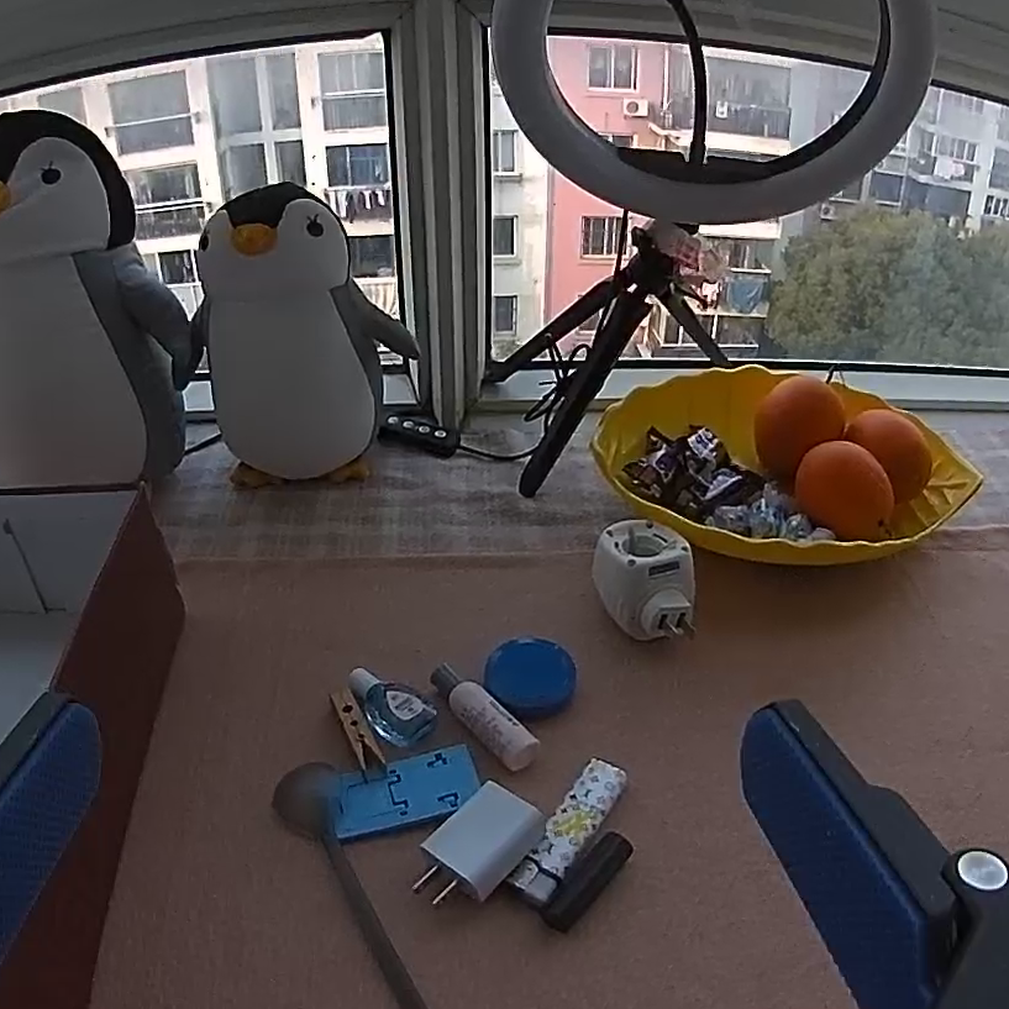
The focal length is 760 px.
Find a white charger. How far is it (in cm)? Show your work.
Position in the image: (644, 568)
Endpoints: (593, 579), (693, 579)
Size in pixels = 693 - 593 = 100 px
Physical size: about 5.8 cm
Depth = focal length * physical size / size in pixels = 760 * 5.8 / 100 = 44.1 cm
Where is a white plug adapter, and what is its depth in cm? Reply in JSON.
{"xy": [478, 846], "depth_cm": 30.8}
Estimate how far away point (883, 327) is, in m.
0.63
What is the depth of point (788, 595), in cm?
44.9
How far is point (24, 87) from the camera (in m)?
0.48
